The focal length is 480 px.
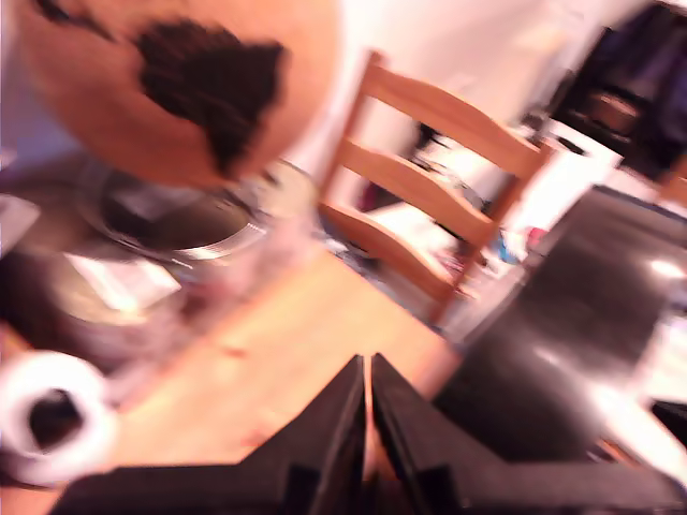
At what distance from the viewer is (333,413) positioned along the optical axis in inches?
3.81

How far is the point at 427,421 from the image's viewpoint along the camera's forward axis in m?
0.093

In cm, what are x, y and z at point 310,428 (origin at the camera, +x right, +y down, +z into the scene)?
(-0.7, 3.2, 9.1)

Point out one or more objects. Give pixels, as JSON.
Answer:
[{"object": "steel-rimmed pot", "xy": [173, 221]}, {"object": "wooden chair", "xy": [430, 203]}, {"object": "wooden table", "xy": [289, 355]}]

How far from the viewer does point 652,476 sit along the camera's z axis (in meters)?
0.054

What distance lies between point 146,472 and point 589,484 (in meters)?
0.051

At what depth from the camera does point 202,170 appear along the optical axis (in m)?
0.414

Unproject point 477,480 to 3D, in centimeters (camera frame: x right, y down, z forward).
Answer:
(1.4, 2.5, 5.5)

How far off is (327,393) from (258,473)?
0.050 m

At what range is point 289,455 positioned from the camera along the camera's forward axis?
0.082 m

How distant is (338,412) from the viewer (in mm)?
97

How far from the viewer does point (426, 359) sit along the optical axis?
614 millimetres

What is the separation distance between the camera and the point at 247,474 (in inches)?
2.26
